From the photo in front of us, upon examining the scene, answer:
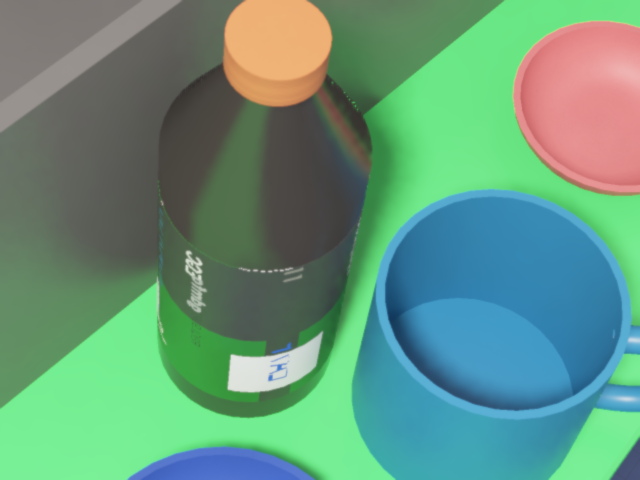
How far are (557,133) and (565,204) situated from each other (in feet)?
0.104

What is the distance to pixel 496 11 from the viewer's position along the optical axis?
737 mm

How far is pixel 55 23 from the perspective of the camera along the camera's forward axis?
0.710m

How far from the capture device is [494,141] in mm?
704

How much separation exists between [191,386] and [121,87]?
0.143m

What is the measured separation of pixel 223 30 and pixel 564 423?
17.2 centimetres

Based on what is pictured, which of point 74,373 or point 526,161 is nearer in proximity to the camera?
point 74,373

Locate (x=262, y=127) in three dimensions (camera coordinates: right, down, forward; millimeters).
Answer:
(-17, -33, 496)

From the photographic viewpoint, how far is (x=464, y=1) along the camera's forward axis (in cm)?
70.2

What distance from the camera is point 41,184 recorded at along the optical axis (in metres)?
0.529

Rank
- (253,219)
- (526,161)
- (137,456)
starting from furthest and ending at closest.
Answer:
(526,161) → (137,456) → (253,219)

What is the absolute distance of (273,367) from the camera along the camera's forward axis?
0.598m

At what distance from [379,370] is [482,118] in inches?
6.45

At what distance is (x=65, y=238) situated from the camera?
1.867 feet

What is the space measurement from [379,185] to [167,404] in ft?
0.418

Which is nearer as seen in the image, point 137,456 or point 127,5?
point 137,456

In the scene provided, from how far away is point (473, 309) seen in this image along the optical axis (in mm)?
661

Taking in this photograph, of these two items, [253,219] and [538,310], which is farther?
[538,310]

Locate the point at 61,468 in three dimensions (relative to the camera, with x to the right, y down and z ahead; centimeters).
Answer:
(-9.3, 8.2, 61.9)

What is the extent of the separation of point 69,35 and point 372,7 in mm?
144

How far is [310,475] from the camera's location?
0.626m

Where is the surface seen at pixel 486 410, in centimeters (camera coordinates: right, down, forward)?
(5.4, 5.5, 55.5)

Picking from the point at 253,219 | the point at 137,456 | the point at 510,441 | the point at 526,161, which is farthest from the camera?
the point at 526,161
